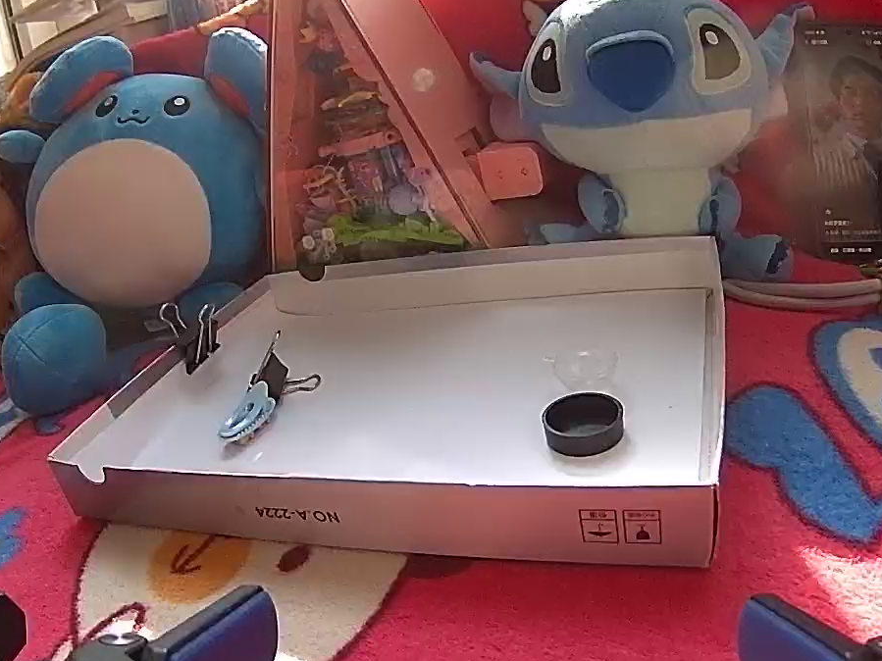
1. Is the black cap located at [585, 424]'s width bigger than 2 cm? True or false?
True
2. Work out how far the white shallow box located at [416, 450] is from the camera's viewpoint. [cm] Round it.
32 cm
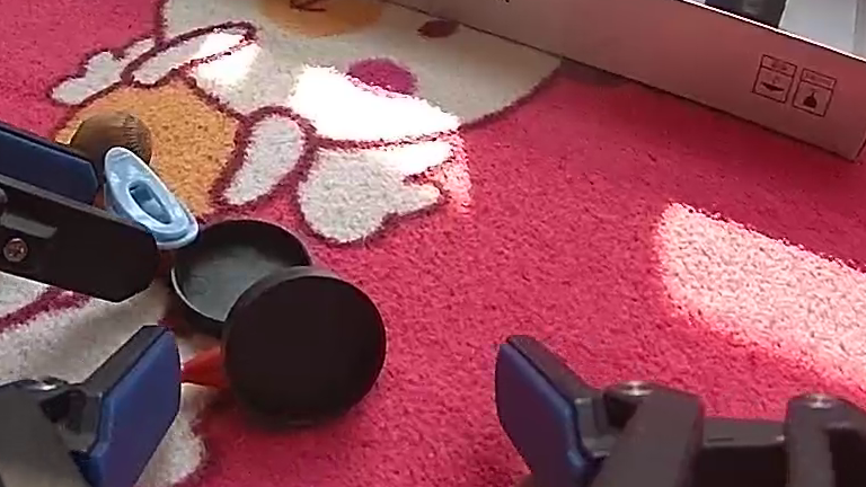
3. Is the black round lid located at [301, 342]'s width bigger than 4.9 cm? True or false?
False
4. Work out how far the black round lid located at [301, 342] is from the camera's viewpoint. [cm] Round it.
16 cm
